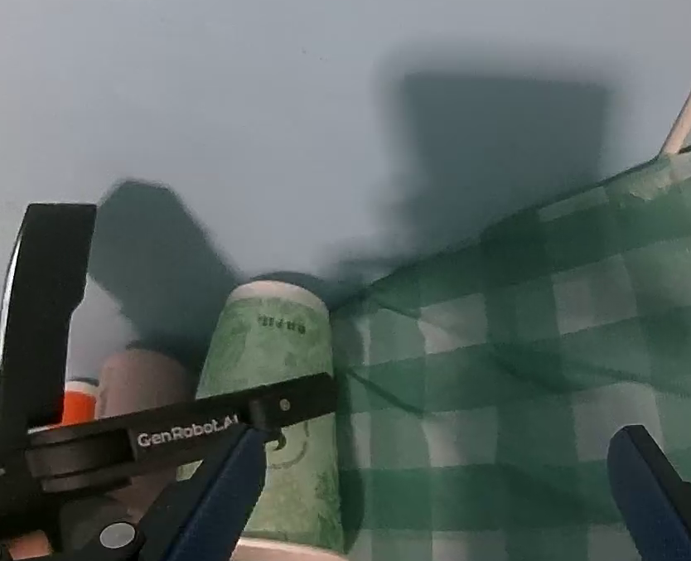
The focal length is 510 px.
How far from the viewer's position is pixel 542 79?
0.588ft

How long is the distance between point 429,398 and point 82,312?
0.763 ft

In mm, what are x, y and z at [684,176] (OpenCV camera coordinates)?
(151, -50, 191)

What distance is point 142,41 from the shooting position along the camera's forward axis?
162mm

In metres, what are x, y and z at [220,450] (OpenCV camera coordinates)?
(-0.028, 0.036, 0.105)

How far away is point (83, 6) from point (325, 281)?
0.639ft

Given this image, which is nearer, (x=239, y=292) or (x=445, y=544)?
(x=445, y=544)

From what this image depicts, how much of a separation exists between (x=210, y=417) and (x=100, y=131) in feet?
0.41

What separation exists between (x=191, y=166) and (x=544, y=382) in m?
0.18

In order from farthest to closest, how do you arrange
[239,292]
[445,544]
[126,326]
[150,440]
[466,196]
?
[126,326], [239,292], [466,196], [445,544], [150,440]

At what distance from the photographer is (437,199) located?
0.24 metres

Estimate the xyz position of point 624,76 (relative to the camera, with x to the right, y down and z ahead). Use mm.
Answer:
(109, -85, 172)

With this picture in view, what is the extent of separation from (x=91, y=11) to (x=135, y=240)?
0.13 m

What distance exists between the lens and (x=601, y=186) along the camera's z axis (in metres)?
0.22

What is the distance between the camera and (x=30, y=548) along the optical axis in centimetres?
12.0

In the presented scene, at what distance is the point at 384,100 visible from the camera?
19.0cm

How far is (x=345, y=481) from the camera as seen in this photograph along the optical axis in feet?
0.82

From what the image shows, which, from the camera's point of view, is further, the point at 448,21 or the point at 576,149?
the point at 576,149

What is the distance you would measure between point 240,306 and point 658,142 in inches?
8.98

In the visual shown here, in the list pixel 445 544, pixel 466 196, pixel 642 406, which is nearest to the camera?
pixel 642 406

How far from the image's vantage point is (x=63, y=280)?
16.1 cm

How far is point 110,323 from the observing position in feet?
1.06

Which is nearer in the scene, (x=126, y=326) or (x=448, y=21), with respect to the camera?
(x=448, y=21)
